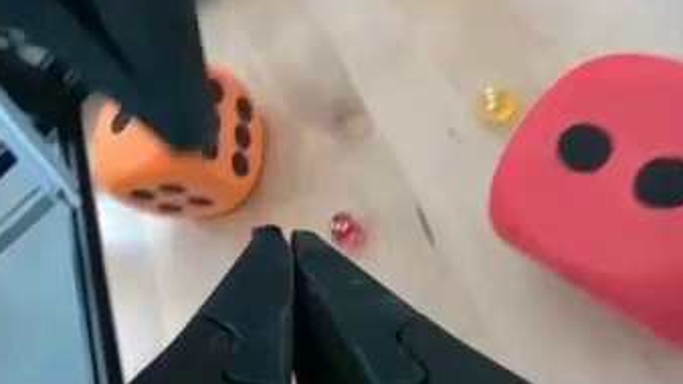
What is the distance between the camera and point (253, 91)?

0.451 meters.

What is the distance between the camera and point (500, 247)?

0.327 meters.

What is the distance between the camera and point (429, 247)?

0.346 meters.

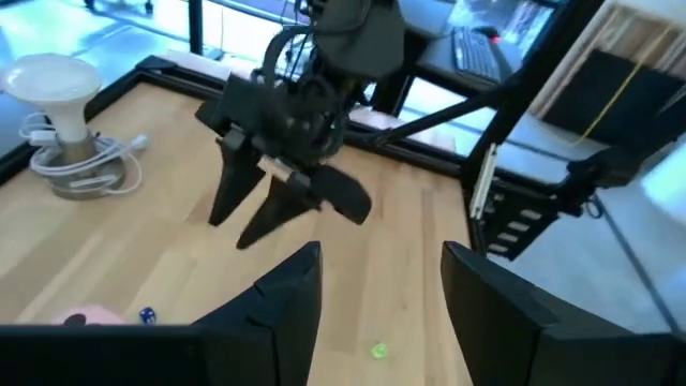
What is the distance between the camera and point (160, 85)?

0.733 meters.

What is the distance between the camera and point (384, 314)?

0.502 meters.

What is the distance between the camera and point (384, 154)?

0.785 meters.

